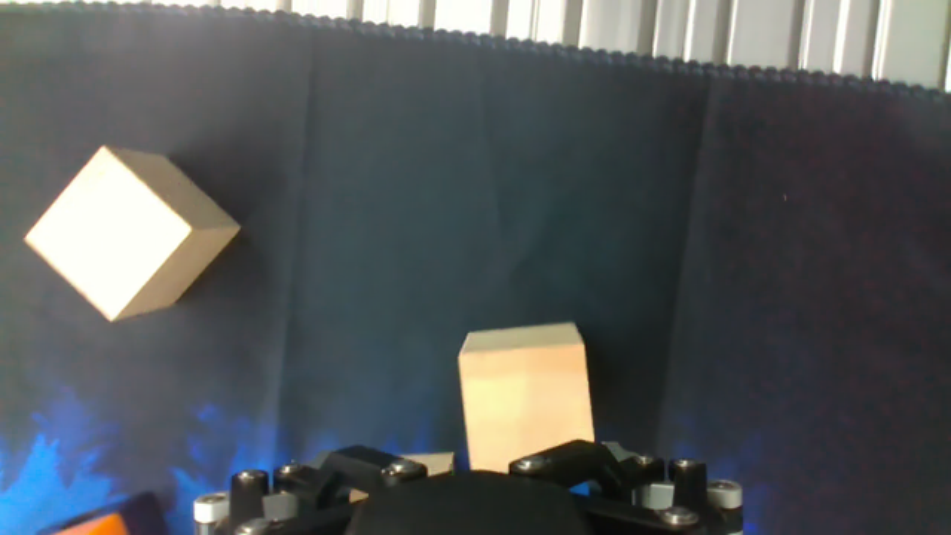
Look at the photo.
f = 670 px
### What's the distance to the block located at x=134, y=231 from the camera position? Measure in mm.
330 mm

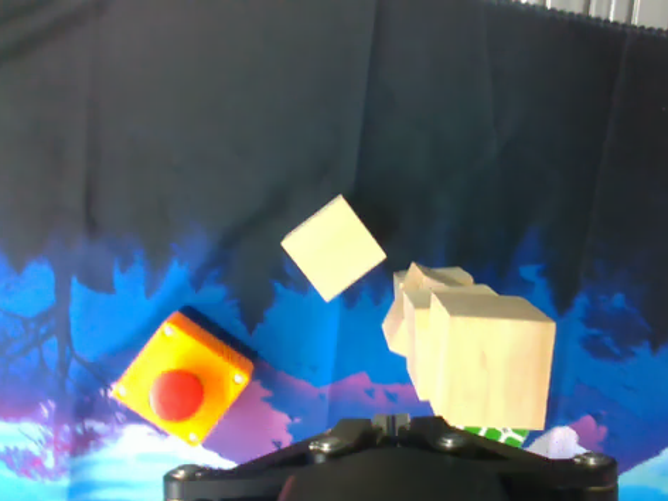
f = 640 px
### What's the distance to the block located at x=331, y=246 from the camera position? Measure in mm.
495 mm

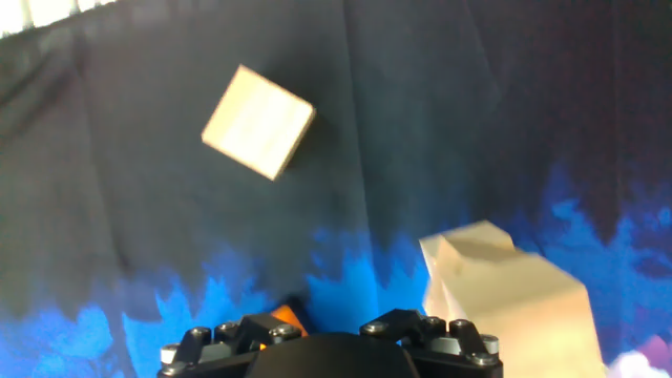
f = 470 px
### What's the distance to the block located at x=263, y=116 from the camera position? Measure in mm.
341 mm

